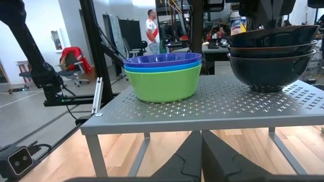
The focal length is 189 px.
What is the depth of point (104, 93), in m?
0.77
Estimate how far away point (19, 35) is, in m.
0.66
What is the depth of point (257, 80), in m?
0.25
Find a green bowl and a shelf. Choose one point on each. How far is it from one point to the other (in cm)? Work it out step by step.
Green bowl: at (165, 86), depth ≈ 24.8 cm
Shelf: at (232, 107), depth ≈ 23.3 cm
Gap in the image plane ≈ 8.9 cm
Depth gap = 24.8 − 23.3 = 1.5 cm
Distance = √(gap in the image plane² + depth gap²) = √(8.9² + 1.5²) = 9.0 cm
